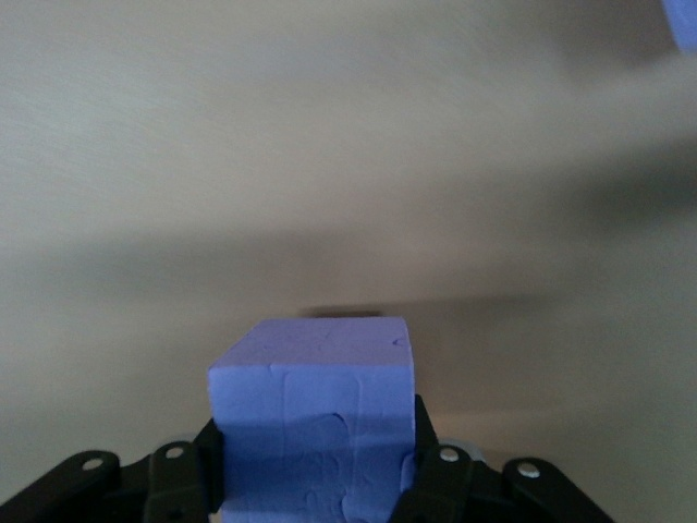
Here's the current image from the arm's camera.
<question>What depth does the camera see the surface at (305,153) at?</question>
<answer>around 178 mm</answer>
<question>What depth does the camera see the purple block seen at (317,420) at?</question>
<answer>around 115 mm</answer>
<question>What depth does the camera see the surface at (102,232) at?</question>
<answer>around 189 mm</answer>
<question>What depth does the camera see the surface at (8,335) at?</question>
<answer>around 203 mm</answer>
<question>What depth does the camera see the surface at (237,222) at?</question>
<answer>around 186 mm</answer>
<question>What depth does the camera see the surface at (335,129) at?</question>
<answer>around 176 mm</answer>
